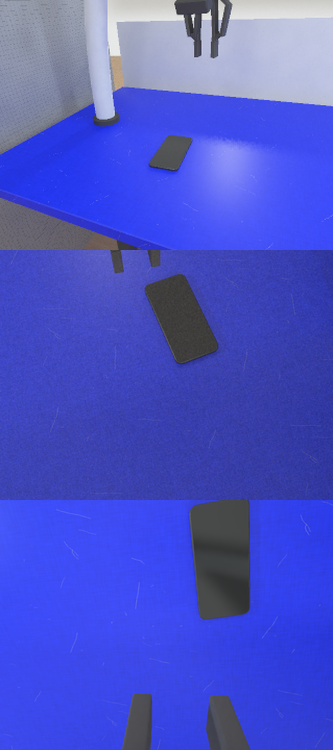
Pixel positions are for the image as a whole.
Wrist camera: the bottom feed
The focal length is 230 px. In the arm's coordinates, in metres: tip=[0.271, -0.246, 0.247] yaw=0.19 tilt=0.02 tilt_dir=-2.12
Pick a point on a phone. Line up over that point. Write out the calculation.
Phone: pixel (221, 557)
Spot straight below the gripper: (171, 595)
Gap right in the picture ≈ 0.068 m
Gap up in the picture ≈ 0.056 m
Picture right, in the arm's axes = (cos(yaw), sin(yaw)) = (cos(0.19), sin(0.19)) = (0.982, 0.189)
Picture up, in the arm's axes = (-sin(yaw), cos(yaw)) = (-0.189, 0.982)
Move = gap right × picture right + gap up × picture up = 0.068 × (0.982, 0.189) + 0.056 × (-0.189, 0.982) = (0.056, 0.068) m
Target = tip + move = (0.271, -0.246) + (0.056, 0.068) = (0.327, -0.178) m
Length of the move = √(0.056² + 0.068²) = 0.088 m
Lined up already (within 0.02 m)? 0.088 ≥ 0.02, so no
